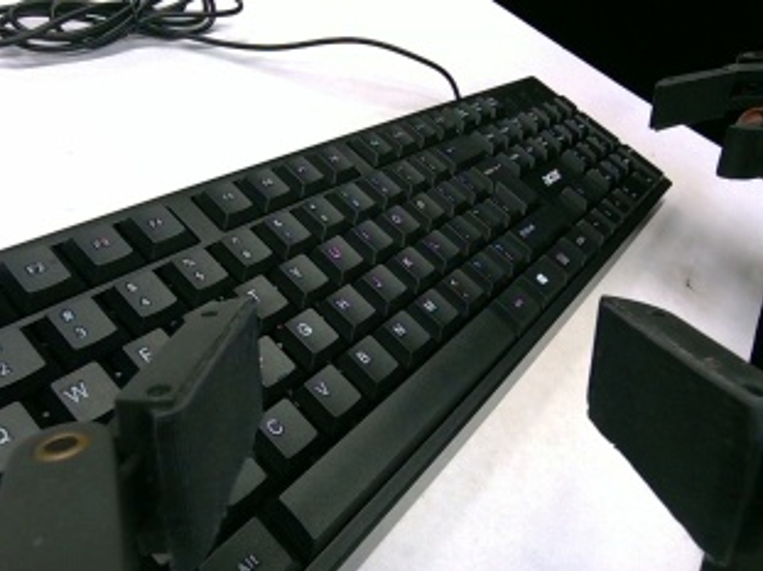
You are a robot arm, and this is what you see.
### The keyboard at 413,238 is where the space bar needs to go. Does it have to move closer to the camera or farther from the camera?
farther

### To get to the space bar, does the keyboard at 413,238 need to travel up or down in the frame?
down

